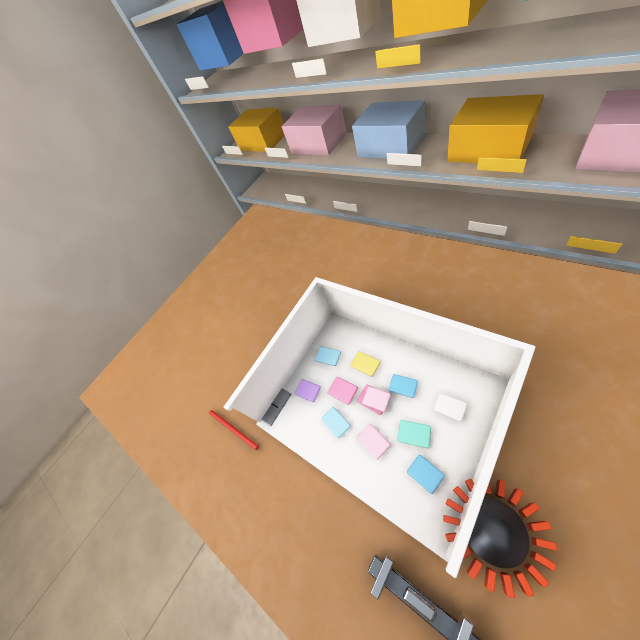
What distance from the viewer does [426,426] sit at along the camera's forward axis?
1.958ft

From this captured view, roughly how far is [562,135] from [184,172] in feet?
6.721

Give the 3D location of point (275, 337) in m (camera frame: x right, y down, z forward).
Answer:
(-0.099, 0.039, 0.656)

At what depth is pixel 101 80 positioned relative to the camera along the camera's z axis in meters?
1.516

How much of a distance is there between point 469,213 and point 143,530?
7.156 feet

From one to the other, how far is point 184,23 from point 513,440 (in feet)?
6.317

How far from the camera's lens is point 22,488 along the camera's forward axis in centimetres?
181.2

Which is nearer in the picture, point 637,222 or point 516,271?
point 516,271

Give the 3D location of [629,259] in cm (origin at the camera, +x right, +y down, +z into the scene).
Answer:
(106.1, -20.7, 100.9)

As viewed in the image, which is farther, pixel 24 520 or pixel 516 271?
pixel 24 520

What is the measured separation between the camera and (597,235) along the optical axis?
1089mm

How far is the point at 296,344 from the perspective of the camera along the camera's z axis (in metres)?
0.733

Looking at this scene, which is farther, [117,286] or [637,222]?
[117,286]

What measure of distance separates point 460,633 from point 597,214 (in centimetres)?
141.6

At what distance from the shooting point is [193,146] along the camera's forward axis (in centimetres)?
199.1

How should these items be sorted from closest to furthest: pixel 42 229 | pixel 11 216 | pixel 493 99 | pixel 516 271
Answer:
1. pixel 516 271
2. pixel 493 99
3. pixel 11 216
4. pixel 42 229

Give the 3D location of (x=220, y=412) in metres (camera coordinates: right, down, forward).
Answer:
(-0.261, 0.242, 0.771)

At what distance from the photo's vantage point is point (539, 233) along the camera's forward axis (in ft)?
3.824

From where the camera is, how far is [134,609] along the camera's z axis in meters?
1.294

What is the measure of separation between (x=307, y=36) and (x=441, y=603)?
1.600 metres

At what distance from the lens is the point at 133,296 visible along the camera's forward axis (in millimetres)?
1993

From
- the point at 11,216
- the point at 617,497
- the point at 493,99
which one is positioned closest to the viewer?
the point at 617,497

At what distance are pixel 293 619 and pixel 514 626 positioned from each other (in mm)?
349
